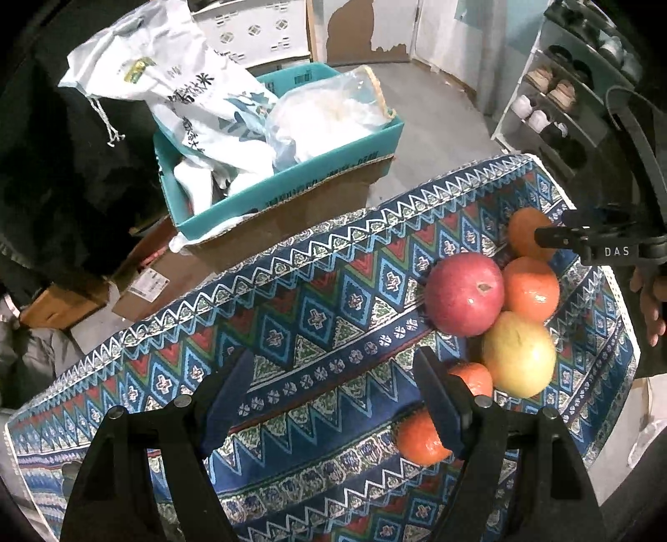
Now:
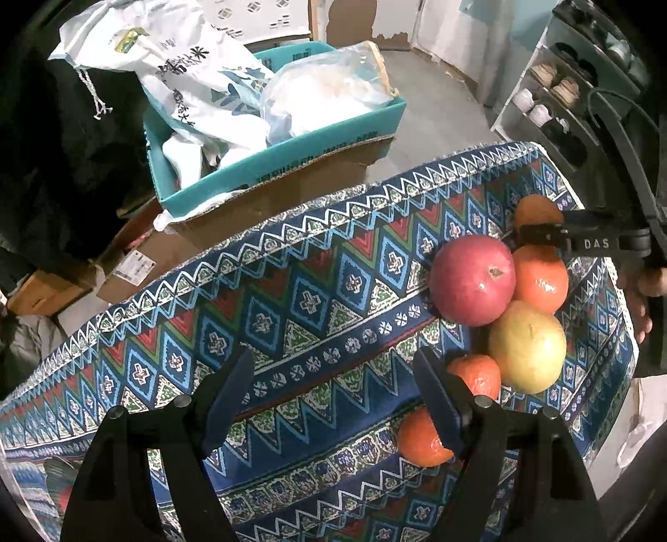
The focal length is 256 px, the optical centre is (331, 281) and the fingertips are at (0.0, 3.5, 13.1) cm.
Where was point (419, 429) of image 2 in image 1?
[418, 432]
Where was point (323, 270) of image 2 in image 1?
[328, 290]
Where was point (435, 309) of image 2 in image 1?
[431, 322]
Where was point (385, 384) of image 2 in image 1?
[386, 390]
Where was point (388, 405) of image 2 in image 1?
[389, 410]
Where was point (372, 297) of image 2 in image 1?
[372, 313]
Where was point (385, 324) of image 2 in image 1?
[385, 337]
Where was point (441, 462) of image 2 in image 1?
[440, 462]
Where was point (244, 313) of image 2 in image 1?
[258, 329]
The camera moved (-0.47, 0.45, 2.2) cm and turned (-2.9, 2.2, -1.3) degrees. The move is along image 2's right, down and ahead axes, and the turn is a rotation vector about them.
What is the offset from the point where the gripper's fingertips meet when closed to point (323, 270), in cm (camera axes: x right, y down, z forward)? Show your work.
Same point in image 1: (328, 290)
Lens distortion: small
With the camera's turn undone = (328, 290) rotated by (2.9, -2.2, 1.3) degrees = (318, 277)
Disparity in y = 277 - 270 = 7 px, too small to triangulate
Depth by eye ≈ 18.1 cm
Right of the camera = (x - centre x) × depth / focal length = (323 - 331) × 18.1 / 256 = -0.6 cm
Down from the camera = (y - centre y) × depth / focal length = (270 - 281) × 18.1 / 256 = -0.8 cm
From the fingertips = (right, down, depth) - fingertips = (-0.6, -0.8, 18.1) - (0.0, 3.5, 13.1) = (-0.6, -4.3, 5.0) cm
Would the fingertips close on that exact spot? no
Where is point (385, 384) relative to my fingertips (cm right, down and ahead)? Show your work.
Same point in image 1: (386, 390)
Lens distortion: small
With the camera's turn undone = (386, 390) rotated by (2.9, -2.2, 1.3) degrees = (373, 375)
Disparity in x = 373 - 385 = -12 px
Pixels from centre = 373 - 331 = 42 px
Depth = (focal length × move right - pixels from centre × move ahead) / disparity = (256 × (-0.47) - 42 × 2.2) / (-12) = (-120.32 - 92.4) / (-12) = -212.72 / (-12) = 17.7 cm
Right of the camera ≈ 4.0 cm
Down from the camera ≈ 7.7 cm
From the fingertips = (right, down, depth) - fingertips = (4.0, 7.7, 17.7) - (0.0, 3.5, 13.1) = (4.0, 4.2, 4.6) cm
Would the fingertips close on that exact spot? no
